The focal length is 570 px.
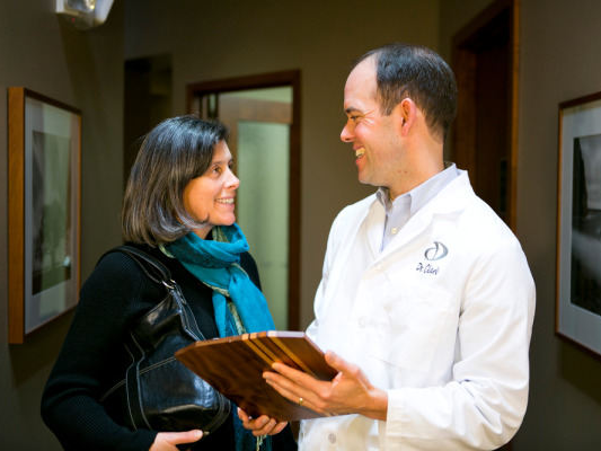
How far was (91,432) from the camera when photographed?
1.24 metres

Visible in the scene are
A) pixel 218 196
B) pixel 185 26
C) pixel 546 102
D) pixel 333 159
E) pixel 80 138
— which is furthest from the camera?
pixel 185 26

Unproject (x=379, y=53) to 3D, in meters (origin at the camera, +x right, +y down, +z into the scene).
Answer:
(0.19, -0.41, 1.35)

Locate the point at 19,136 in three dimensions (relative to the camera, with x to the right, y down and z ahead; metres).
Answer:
(-0.92, -0.29, 1.87)

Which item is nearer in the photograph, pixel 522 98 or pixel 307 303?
pixel 522 98

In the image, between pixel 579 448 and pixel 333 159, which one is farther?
pixel 333 159

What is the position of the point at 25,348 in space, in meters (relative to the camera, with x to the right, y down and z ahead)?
(-1.00, 0.45, 2.08)

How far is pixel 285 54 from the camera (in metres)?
3.81

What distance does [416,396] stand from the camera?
1112 millimetres

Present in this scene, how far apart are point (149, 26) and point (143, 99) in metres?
1.88

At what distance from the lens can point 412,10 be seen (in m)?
3.40

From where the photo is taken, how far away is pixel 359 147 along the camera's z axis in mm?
1359

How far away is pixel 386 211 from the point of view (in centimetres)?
144

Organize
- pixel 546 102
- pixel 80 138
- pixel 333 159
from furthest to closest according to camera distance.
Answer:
pixel 333 159 → pixel 80 138 → pixel 546 102

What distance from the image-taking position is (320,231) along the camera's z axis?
3.70 meters

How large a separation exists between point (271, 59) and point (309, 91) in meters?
0.40

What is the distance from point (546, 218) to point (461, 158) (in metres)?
1.15

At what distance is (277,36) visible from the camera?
3848mm

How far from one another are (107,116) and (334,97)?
1.39m

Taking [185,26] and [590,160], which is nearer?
[590,160]

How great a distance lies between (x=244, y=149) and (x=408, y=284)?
379cm

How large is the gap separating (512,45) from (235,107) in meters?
2.79

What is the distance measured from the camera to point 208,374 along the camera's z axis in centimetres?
109
